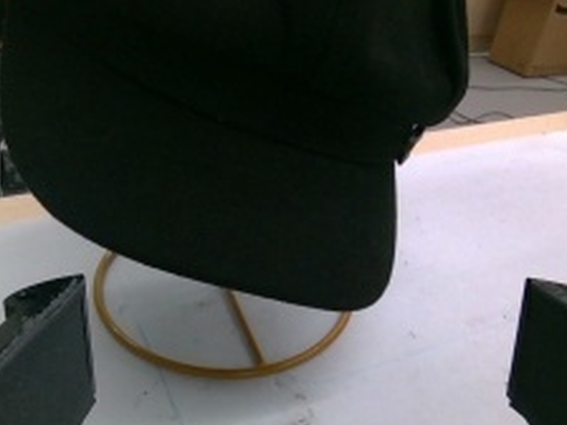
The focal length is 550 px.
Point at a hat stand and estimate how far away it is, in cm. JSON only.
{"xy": [264, 368], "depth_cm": 29.1}
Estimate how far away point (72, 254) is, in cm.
36.3
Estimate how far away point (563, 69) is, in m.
2.832
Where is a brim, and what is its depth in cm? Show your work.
Position in the image: (256, 216)
Opposite edges: (3, 110), (390, 261)
Size in pixels = sqrt((390 - 3)^2 + (261 - 110)^2) = 415 px
Physical size ≈ 14.3 cm
Distance from the camera = focal length * physical size / size in pixels = 550 * 14.3 / 415 = 19.0 cm
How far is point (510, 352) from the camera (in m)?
0.314
